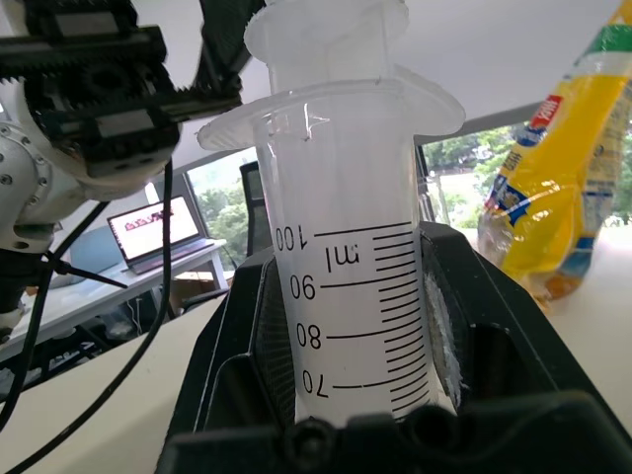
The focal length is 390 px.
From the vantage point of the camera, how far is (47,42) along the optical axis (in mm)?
128

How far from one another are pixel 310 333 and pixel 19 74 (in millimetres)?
132

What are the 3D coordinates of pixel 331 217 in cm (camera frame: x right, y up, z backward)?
(0.4, 0.4, -7.7)

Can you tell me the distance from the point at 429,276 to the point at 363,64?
4.6 centimetres

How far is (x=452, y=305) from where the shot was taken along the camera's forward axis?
0.223 ft

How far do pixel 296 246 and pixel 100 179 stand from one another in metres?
0.13

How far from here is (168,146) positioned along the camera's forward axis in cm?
15.5

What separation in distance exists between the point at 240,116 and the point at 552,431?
0.249 ft

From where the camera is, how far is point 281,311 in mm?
86

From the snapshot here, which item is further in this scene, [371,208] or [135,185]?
[135,185]

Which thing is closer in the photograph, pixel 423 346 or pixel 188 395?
pixel 188 395

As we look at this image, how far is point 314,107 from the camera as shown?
76 mm

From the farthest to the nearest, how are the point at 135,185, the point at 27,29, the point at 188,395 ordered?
1. the point at 135,185
2. the point at 27,29
3. the point at 188,395

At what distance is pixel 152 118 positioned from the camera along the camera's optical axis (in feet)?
0.47

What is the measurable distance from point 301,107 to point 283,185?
0.02 m

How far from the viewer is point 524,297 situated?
6.5cm

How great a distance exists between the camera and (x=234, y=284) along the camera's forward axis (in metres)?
0.08

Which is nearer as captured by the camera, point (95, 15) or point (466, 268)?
point (466, 268)

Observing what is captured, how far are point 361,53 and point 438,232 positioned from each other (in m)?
0.04

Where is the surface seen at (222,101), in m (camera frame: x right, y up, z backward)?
(-0.034, 0.053, -0.151)

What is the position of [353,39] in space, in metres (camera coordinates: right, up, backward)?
(0.009, 0.040, -0.079)

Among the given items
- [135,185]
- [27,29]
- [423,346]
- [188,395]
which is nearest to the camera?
[188,395]

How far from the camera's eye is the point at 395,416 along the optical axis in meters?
0.08
